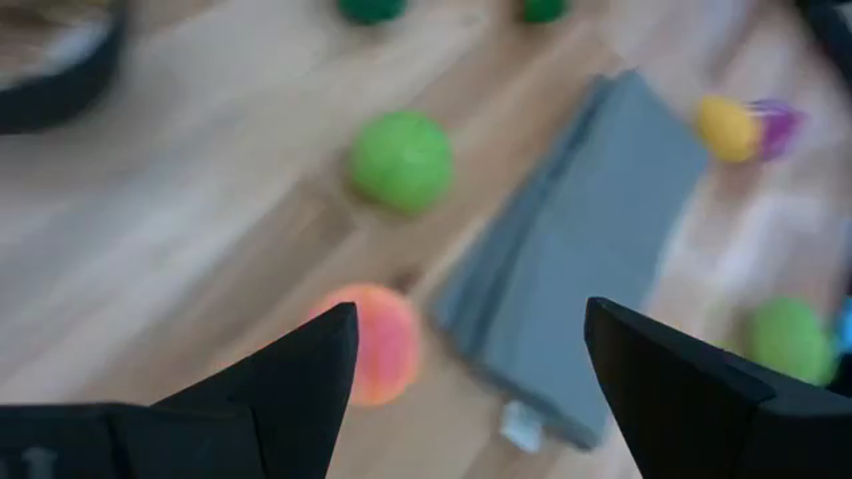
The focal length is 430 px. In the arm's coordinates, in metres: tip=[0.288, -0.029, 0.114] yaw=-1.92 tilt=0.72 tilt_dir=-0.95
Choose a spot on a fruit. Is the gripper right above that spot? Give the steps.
Fruit: at (373, 338)
Spot straight below the gripper: (372, 327)
Error right in the image: about 0.000 m
Error up in the image: about -0.004 m
Image right, in the arm's axes = (cos(yaw), sin(yaw)) = (cos(-1.92), sin(-1.92)) = (-0.342, -0.940)
Image up, in the arm's axes = (-sin(yaw), cos(yaw)) = (0.940, -0.342)
Move = error right * image right + error up * image up = 0.000 * (-0.342, -0.940) + (-0.004) * (0.940, -0.342) = (-0.004, 0.001) m
New position = tip + move = (0.288, -0.029) + (-0.004, 0.001) = (0.284, -0.028) m
Length of the move = sqrt((-0.004)^2 + 0.001^2) = 0.004 m
Lined up (within 0.02 m)? 0.004 < 0.02, so yes
